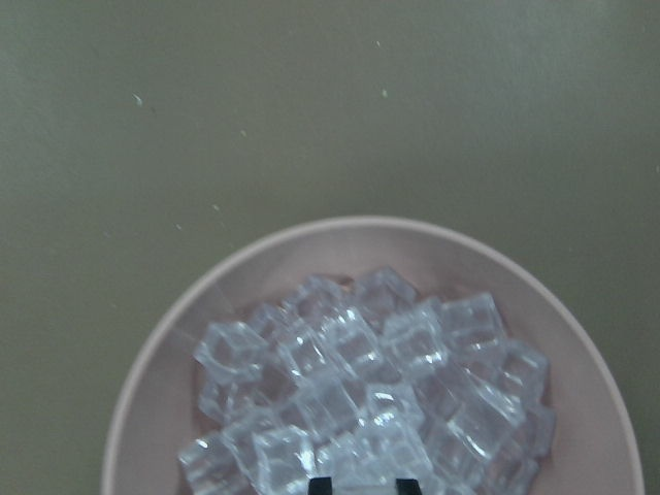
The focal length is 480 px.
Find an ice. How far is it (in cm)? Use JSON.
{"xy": [230, 351], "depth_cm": 21.7}
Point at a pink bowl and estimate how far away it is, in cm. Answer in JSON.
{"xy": [594, 458], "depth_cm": 19.5}
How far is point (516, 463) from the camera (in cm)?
22.1
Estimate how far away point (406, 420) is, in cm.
21.5
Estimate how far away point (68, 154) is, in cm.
29.6
